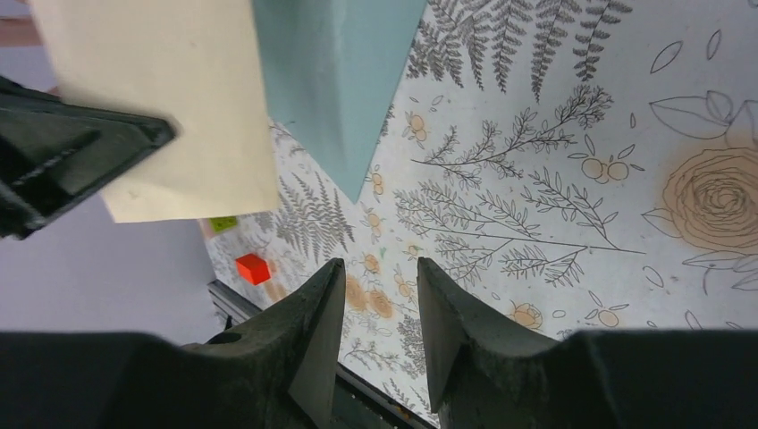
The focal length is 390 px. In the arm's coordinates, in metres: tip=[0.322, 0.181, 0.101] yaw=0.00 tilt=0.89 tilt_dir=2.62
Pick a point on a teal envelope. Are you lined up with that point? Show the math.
Teal envelope: at (335, 42)
Spot straight below the gripper: (512, 195)
Offset right in the image ≈ -0.145 m
Offset up in the image ≈ 0.071 m
Image right, in the arm's axes = (cos(yaw), sin(yaw)) = (cos(0.00), sin(0.00)) = (1.000, 0.000)
Image up, in the arm's axes = (-sin(yaw), cos(yaw)) = (0.000, 1.000)
Move = offset right × image right + offset up × image up = -0.145 × (1.000, 0.000) + 0.071 × (0.000, 1.000) = (-0.145, 0.071) m
New position = tip + move = (0.322, 0.181) + (-0.145, 0.071) = (0.177, 0.252) m
Distance to move = √((-0.145)² + 0.071²) = 0.161 m
Lined up (within 0.02 m)? 0.161 ≥ 0.02, so no
